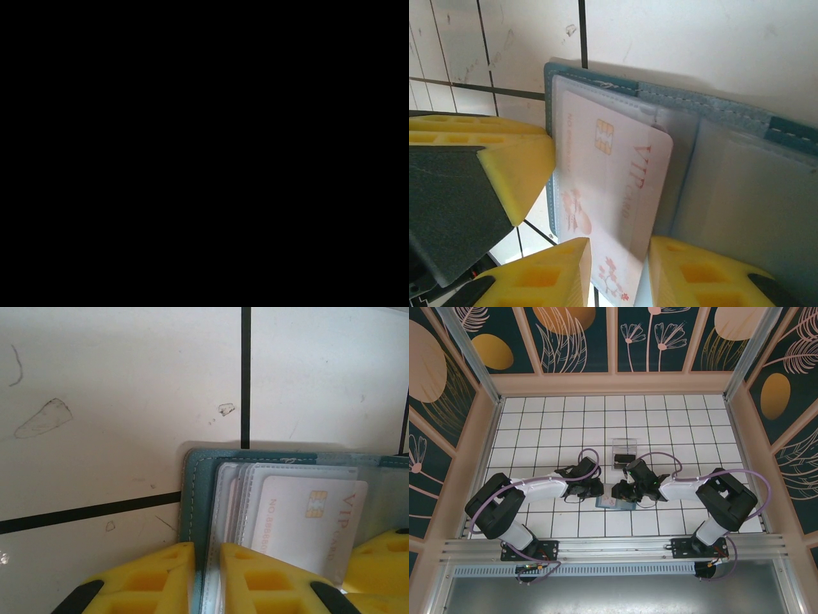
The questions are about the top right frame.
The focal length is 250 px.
distance camera to the spot at (672, 95): 7.9 cm.
depth of the spot at (684, 22): 7.3 cm.
true distance the pale whitish plastic credit card at (613, 166) to the spot at (684, 22): 5.2 cm.
camera-nearest of the spot at (549, 62) and the pale whitish plastic credit card at (613, 166): The pale whitish plastic credit card at (613, 166).
distance from camera to the spot at (579, 31): 10.3 cm.
